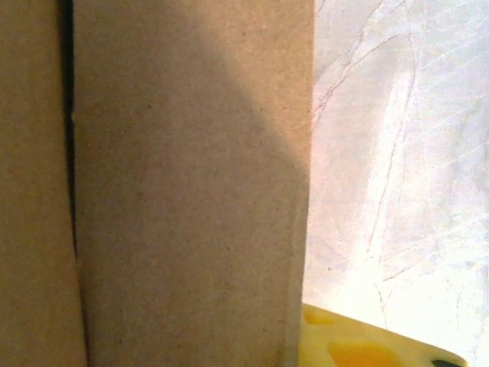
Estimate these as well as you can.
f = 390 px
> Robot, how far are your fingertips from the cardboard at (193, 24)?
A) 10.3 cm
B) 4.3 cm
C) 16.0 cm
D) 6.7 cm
D)
